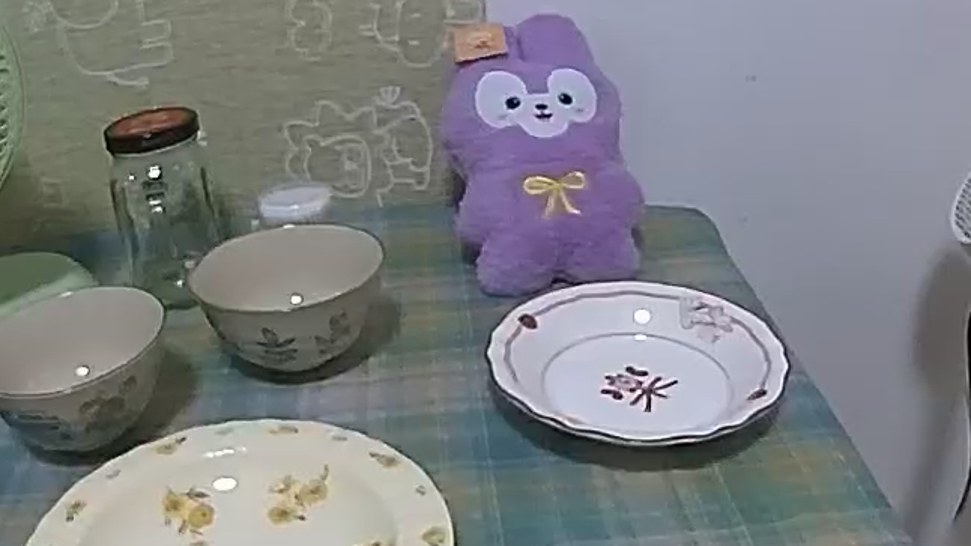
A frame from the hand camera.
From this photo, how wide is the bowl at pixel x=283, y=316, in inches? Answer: 4.0 in
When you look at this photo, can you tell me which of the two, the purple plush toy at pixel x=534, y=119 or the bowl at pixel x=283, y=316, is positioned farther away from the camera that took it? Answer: The purple plush toy
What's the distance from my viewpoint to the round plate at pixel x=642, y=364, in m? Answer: 0.563 m
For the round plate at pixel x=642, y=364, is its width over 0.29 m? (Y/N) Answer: N
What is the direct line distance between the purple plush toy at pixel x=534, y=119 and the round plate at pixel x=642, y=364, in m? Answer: 0.204 m
